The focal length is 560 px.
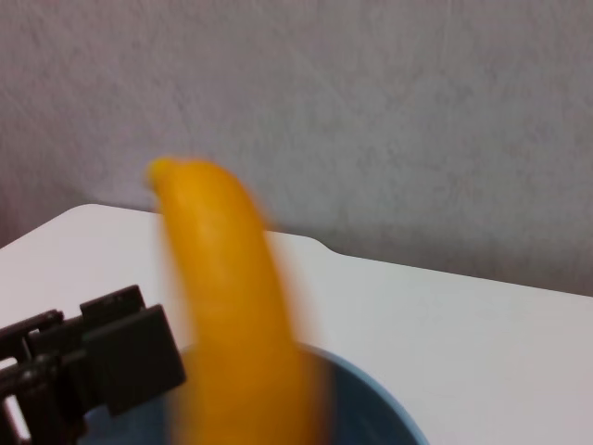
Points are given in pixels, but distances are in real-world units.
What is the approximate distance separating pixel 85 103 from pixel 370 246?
0.392 m

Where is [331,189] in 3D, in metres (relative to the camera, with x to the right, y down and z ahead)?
(0.031, -0.037, 0.602)

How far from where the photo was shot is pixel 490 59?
0.455 meters

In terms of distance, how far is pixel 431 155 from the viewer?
1.723 feet

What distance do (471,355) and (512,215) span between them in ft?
0.480

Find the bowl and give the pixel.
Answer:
(371, 408)

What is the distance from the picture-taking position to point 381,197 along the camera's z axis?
576 millimetres

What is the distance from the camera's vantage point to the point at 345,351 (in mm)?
466

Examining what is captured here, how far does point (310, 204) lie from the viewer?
2.053 ft

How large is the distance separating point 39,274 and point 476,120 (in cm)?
50.3

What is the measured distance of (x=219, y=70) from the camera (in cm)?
58.2

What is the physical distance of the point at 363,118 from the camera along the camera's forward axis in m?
0.538

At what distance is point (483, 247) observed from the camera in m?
0.550

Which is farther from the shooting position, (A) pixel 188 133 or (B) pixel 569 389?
(A) pixel 188 133

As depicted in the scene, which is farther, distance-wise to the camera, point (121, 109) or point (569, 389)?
point (121, 109)

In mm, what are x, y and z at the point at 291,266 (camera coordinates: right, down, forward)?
(-12, 45, 589)

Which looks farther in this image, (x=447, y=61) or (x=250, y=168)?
(x=250, y=168)

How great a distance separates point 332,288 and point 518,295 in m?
0.168
